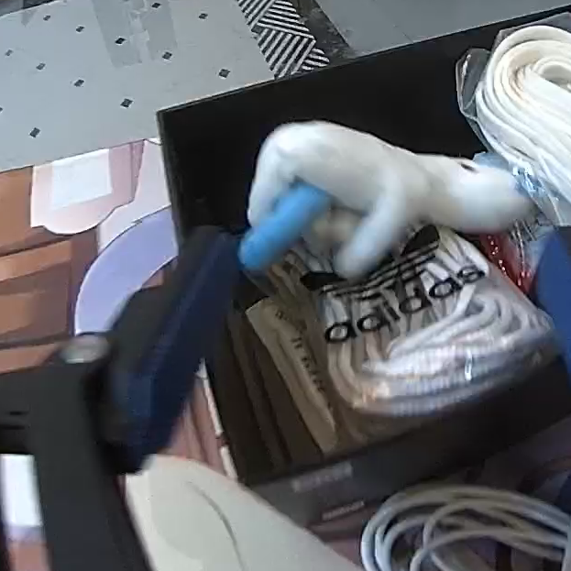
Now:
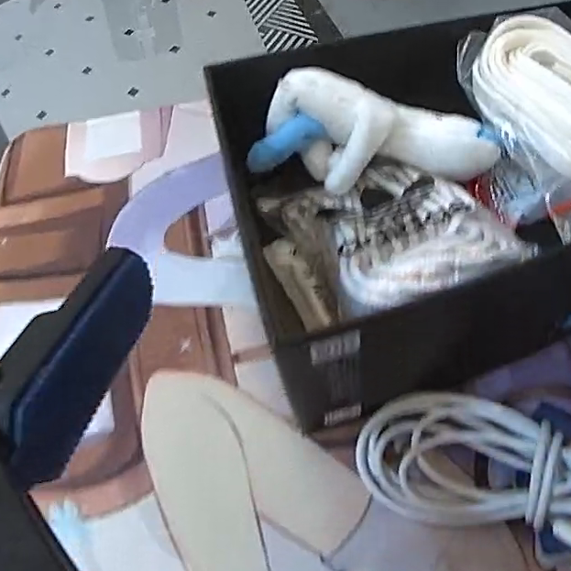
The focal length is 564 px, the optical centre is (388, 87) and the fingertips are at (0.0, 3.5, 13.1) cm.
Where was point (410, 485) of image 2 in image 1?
out of view
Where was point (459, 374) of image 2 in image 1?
[477, 453]
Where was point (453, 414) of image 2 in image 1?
[469, 506]
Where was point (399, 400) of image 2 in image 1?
[407, 493]
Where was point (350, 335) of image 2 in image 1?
[339, 465]
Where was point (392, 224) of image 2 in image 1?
[391, 298]
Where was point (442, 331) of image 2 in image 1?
[455, 431]
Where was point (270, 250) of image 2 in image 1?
[254, 312]
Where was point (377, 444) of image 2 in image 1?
[384, 539]
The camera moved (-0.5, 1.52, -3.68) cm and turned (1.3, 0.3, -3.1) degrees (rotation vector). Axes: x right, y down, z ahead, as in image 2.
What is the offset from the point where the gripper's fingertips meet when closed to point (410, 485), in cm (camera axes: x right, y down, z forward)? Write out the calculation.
Same point in image 1: out of view, so can't triangulate
Depth by eye ≈ 14.7 cm
Right of the camera ≈ 0.7 cm
Down from the camera ≈ 12.7 cm
Offset = (right, down, depth) - fingertips = (0.7, 12.7, 14.7) - (0.0, 3.5, 13.1) = (0.7, 9.2, 1.6) cm
Between the fingers? no
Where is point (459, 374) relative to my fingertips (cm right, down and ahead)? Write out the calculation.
Same point in image 1: (477, 453)
Lens distortion: too large to triangulate
Depth by eye ≈ 17.2 cm
Right of the camera ≈ 2.4 cm
Down from the camera ≈ 9.7 cm
Offset = (right, down, depth) - fingertips = (2.4, 9.7, 17.2) - (0.0, 3.5, 13.1) = (2.4, 6.2, 4.1) cm
Between the fingers? no
